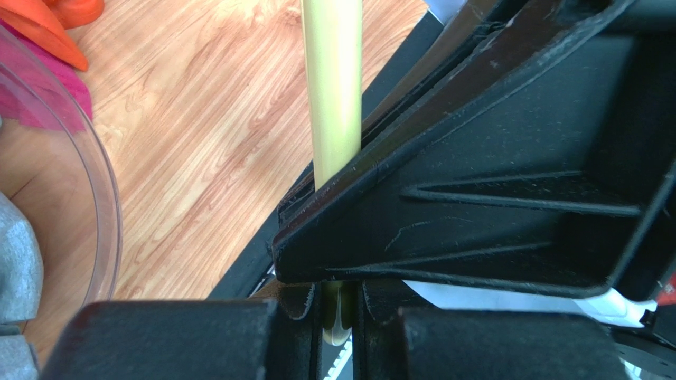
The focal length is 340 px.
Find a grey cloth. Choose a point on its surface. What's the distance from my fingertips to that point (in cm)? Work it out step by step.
Where the fingertips would meet: pixel (340, 237), depth ≈ 14.9 cm
Grey cloth: pixel (19, 251), depth ≈ 26.1 cm
Ahead = object depth − fingertip depth = 26.1 − 14.9 = 11.2 cm
Right of the fingertips ≈ -24.8 cm
Down from the fingertips ≈ 2.6 cm
Total distance = √(ahead² + right² + down²) = √(11.2² + (-24.8)² + 2.6²) = 27.3 cm
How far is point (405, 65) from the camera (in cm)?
46.3
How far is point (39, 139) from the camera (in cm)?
31.0
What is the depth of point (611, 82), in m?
0.069
